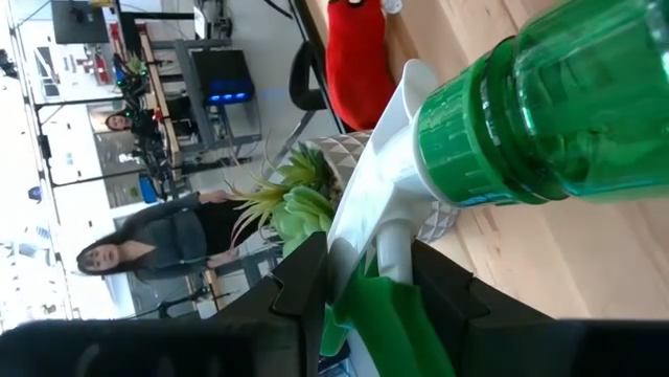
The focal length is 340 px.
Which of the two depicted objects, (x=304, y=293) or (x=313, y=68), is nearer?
(x=304, y=293)

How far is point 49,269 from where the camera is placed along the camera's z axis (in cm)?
311.7

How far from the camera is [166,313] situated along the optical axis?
3.122 m

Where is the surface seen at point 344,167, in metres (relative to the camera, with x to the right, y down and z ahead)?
(0.006, -0.020, 0.273)

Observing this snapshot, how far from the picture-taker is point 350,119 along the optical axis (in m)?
0.368

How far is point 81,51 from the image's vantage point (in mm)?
3174

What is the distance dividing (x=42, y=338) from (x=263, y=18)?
120.67 inches

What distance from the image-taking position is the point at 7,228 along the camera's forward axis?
9.753 feet

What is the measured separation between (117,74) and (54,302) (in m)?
2.210

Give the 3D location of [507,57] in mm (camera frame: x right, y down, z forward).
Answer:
(35, -28, 69)

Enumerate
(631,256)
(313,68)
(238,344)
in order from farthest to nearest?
1. (313,68)
2. (631,256)
3. (238,344)

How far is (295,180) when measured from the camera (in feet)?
1.011

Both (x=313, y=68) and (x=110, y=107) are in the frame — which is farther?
(x=110, y=107)

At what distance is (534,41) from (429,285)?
0.179 ft

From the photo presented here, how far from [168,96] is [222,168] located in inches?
31.54

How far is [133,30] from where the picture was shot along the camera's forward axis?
3.137 metres

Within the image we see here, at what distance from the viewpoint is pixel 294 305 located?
0.200ft

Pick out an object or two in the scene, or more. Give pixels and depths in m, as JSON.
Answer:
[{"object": "spray bottle", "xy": [544, 110], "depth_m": 0.064}]
